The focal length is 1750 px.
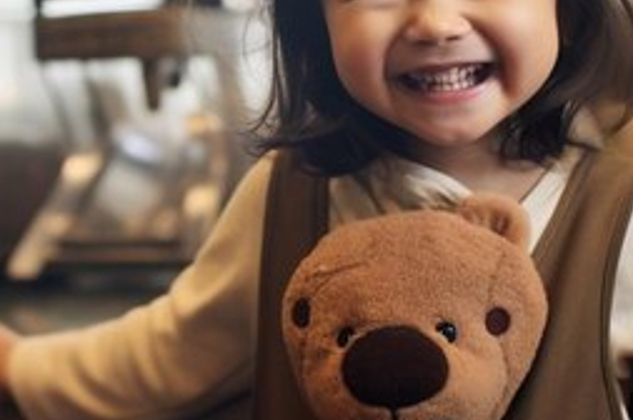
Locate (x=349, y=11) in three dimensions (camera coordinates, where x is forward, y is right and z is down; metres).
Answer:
(1.04, 0.02, -0.12)

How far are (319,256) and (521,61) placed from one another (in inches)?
6.6

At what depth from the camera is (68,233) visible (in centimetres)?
185

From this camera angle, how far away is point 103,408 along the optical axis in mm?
1260

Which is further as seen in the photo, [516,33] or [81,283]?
[81,283]

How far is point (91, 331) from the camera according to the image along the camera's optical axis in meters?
1.28

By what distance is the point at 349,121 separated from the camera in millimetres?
1114

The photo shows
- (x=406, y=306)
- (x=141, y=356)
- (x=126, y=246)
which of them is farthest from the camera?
(x=126, y=246)

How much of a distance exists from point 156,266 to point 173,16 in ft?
0.85

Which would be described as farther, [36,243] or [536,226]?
[36,243]

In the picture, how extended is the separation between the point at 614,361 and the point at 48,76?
1120 mm

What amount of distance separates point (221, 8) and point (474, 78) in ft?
2.39

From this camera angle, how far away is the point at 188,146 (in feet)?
6.14

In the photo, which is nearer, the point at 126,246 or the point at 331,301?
the point at 331,301

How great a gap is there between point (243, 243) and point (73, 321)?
453mm

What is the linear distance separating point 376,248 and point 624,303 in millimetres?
182

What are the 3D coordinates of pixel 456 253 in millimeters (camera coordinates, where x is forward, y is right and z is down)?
(977, 77, 24)

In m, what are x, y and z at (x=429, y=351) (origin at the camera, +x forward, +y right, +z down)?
(0.95, 0.06, 0.08)

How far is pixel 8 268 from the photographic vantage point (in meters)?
1.89

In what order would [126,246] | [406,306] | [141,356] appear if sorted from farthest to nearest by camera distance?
1. [126,246]
2. [141,356]
3. [406,306]

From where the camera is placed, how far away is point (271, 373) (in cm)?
113

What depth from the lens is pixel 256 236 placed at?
1.17 m

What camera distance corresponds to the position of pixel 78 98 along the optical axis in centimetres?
206
